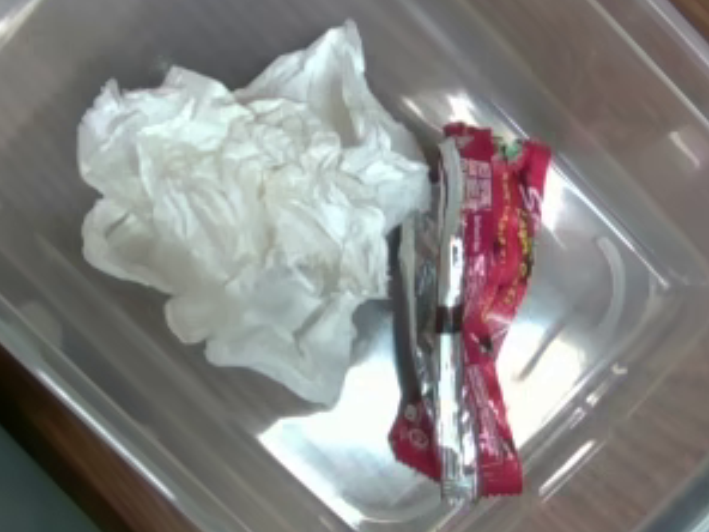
Find the depth of the spot at pixel (703, 3). Answer in a sentence.

From the lens, the spot at pixel (703, 3) is about 33.5 cm away.

Is it more than 10 cm from the camera to the spot at pixel (427, 164)?

yes

Pick the farther one: the spot at pixel (621, 192) or the spot at pixel (417, 171). Answer in a sentence.

In terms of distance to the camera, between the spot at pixel (621, 192) and the spot at pixel (417, 171) the larger belongs to the spot at pixel (621, 192).

Let me know the depth of the spot at pixel (537, 427). Tell me briefly.

The depth of the spot at pixel (537, 427) is 32.3 cm.

Q: distance between the spot at pixel (604, 228) and the spot at pixel (427, 164)? Answer in a sentence.

The vector from the spot at pixel (604, 228) to the spot at pixel (427, 164) has a length of 8.3 cm.

Does the spot at pixel (604, 228) lie beyond 20 cm of the camera?

yes

